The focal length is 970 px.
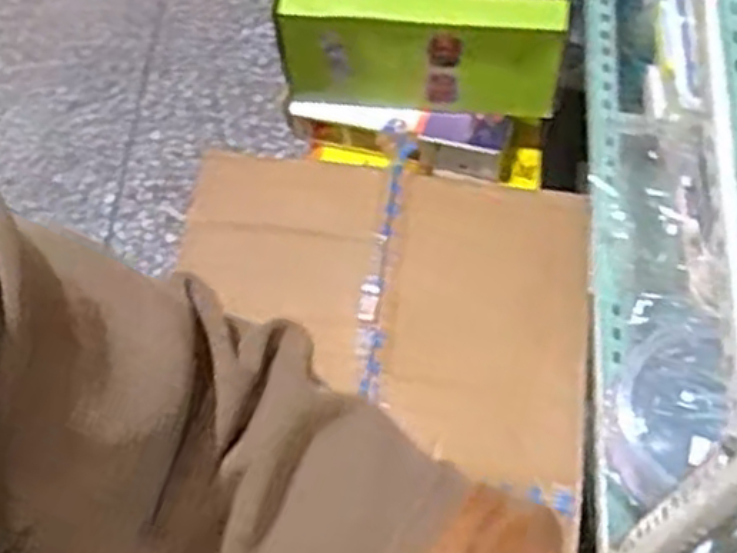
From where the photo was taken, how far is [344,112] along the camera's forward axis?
1242 millimetres

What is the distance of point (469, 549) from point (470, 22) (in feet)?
2.834

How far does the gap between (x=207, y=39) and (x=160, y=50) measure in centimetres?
8.2

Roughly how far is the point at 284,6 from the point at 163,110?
1.757ft

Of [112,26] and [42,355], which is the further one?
[112,26]

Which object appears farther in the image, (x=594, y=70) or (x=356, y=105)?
(x=356, y=105)

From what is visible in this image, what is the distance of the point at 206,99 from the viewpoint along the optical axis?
1617 mm

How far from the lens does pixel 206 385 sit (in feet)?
1.109

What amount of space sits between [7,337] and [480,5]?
0.928 meters

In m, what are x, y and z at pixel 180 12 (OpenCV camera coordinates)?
(-0.329, -0.463, 1.697)

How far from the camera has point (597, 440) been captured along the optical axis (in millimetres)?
852

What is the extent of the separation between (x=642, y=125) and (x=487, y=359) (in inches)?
11.73

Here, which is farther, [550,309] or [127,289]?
[550,309]

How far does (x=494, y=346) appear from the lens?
104.8 centimetres

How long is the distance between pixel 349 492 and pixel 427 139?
3.042 ft

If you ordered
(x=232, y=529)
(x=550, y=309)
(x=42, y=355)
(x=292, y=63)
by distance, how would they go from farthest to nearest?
(x=292, y=63) > (x=550, y=309) > (x=232, y=529) > (x=42, y=355)

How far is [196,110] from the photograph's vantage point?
1.607 metres

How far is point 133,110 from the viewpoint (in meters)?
1.608

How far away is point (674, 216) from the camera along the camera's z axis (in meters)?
0.793

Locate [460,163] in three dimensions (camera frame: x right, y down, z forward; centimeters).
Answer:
(11.9, -14.6, 124.8)

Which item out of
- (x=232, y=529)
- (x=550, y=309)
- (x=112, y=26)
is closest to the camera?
(x=232, y=529)

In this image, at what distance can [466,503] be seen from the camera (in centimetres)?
34.4

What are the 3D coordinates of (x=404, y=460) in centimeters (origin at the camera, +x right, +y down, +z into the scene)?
(1.3, 6.7, 35.2)
